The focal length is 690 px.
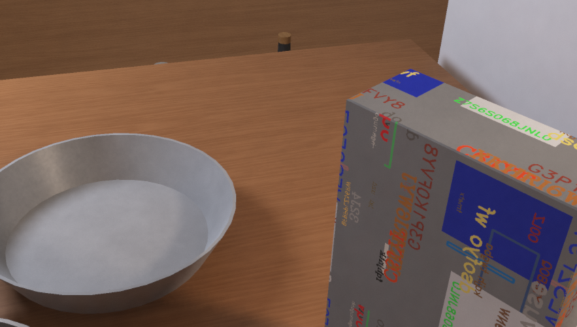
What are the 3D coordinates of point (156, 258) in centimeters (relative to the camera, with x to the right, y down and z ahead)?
(-12.1, 8.7, 63.1)

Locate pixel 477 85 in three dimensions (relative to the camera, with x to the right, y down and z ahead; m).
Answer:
(0.283, -0.117, 1.036)

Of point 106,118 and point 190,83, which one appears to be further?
point 190,83

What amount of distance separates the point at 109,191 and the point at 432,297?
419mm

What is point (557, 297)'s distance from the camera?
0.331m

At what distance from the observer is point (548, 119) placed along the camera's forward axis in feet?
2.915

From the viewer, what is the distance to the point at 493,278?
0.355 metres

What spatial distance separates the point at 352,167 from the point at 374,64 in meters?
0.622

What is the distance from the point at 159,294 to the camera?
0.584 m

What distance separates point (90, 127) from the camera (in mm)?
823

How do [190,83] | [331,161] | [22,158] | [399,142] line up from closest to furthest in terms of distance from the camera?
[399,142], [22,158], [331,161], [190,83]

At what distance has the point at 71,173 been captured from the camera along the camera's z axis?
71.5cm

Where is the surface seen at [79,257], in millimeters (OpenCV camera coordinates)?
(-190, 85, 628)

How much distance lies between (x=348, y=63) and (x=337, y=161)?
25.7cm

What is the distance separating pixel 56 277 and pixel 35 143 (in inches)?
9.37

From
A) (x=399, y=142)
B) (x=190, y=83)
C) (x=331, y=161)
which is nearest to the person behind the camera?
(x=399, y=142)

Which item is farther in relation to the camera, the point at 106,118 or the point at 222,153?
the point at 106,118

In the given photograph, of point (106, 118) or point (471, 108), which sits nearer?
point (471, 108)

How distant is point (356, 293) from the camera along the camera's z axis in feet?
1.452

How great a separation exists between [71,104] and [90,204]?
0.729 feet

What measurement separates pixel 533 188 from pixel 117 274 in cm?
40.4

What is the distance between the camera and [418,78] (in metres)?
0.407

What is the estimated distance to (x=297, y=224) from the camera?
68.6 centimetres
